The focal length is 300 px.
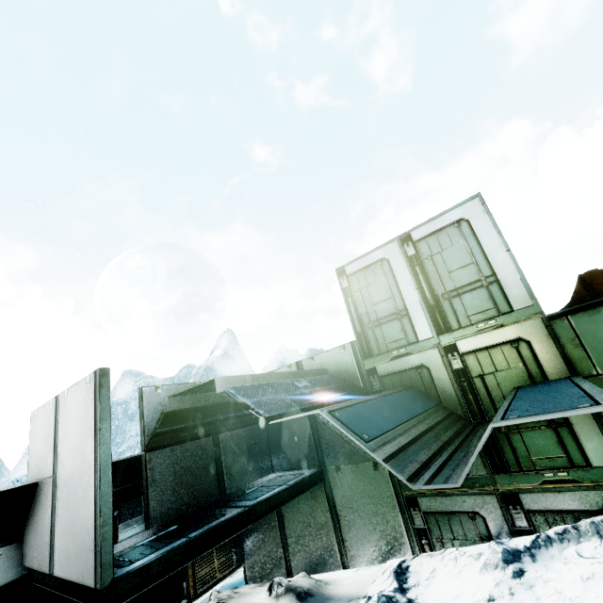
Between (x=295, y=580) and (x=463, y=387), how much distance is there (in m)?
5.22

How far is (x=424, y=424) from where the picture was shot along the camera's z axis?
4.66 meters

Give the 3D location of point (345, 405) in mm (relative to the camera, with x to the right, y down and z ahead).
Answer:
(610, 1450, 4199)

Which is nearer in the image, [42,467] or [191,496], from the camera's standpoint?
[42,467]

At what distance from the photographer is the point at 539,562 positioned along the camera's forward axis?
422 cm

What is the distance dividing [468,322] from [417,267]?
158 cm

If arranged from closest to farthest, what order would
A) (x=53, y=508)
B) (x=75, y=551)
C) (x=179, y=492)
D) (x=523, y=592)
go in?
(x=523, y=592), (x=75, y=551), (x=53, y=508), (x=179, y=492)

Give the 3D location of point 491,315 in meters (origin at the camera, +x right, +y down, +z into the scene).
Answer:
(3.62, 0.26, 5.74)

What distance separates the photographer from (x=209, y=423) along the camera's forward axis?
7035 mm

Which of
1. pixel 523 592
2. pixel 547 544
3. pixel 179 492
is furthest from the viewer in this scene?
pixel 179 492

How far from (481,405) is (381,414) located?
2.56 m

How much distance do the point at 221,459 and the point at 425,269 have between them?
656 centimetres

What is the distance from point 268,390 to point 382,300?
11.4 ft

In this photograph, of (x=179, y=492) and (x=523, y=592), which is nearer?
(x=523, y=592)

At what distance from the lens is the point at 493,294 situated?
5766mm

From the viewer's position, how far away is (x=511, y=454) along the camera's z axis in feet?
17.4

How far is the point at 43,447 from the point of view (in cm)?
560

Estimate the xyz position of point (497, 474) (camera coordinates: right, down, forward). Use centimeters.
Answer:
(348, 307, 535)

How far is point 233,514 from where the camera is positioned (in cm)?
536

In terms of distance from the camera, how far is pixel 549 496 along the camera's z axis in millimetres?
4902

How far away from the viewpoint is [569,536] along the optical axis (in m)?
4.44

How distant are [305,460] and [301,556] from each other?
2.28 m

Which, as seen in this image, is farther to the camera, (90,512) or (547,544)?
(547,544)
